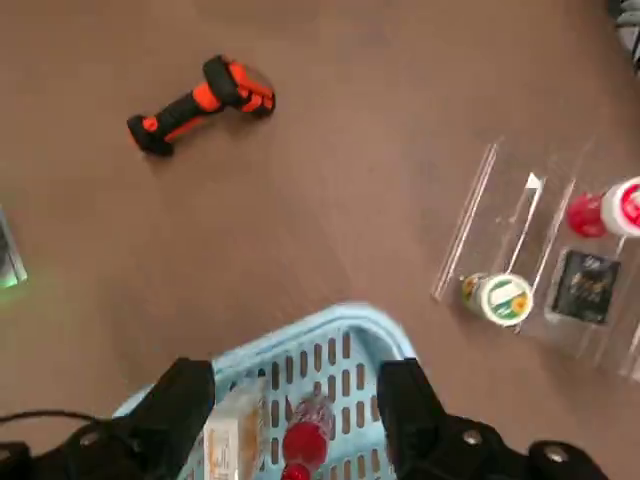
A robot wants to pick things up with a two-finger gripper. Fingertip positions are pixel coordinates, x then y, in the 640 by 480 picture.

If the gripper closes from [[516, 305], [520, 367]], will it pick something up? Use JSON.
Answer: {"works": false, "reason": "finger_hits_object"}

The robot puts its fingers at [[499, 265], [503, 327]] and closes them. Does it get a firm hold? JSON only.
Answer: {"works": true}

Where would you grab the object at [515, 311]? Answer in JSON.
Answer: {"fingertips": [[488, 328], [504, 265]]}

